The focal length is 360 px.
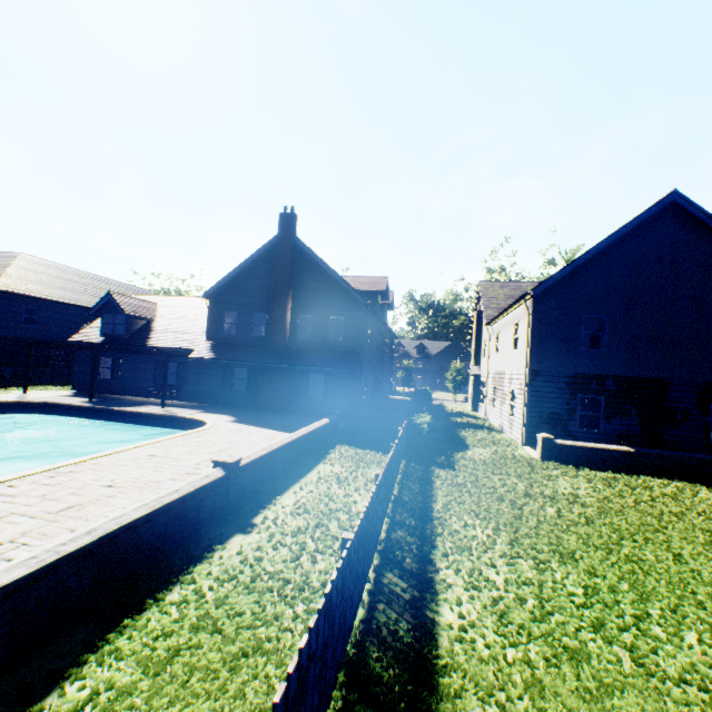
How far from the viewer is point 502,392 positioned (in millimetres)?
20938

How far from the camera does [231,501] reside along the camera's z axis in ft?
23.8

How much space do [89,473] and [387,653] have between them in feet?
27.3

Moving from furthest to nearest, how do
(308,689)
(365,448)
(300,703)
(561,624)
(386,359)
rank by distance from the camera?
(386,359), (365,448), (561,624), (308,689), (300,703)

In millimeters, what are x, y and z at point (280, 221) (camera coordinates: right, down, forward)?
(-4598, -8208, 21797)

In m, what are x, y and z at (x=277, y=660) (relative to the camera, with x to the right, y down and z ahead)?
(-0.79, 3.08, 3.60)

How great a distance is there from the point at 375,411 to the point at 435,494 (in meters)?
16.9

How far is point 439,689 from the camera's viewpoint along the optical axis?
342 cm

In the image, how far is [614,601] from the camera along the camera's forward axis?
5016 mm

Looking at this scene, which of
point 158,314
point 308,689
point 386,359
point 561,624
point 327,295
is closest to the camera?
point 308,689

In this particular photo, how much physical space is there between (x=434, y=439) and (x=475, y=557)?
10200 millimetres

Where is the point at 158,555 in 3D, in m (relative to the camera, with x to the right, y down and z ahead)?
(-2.96, 2.99, 5.33)

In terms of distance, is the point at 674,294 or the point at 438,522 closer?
the point at 438,522

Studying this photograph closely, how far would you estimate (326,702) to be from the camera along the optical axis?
3006 millimetres

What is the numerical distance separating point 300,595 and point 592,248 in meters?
16.9

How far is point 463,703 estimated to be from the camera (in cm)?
331

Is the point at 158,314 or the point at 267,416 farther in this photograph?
the point at 158,314

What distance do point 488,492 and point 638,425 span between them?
1021 cm

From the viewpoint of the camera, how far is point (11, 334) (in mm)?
27828

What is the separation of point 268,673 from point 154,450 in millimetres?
9423

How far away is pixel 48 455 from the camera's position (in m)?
17.9

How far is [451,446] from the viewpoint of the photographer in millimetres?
15297

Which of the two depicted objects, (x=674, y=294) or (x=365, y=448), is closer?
(x=365, y=448)
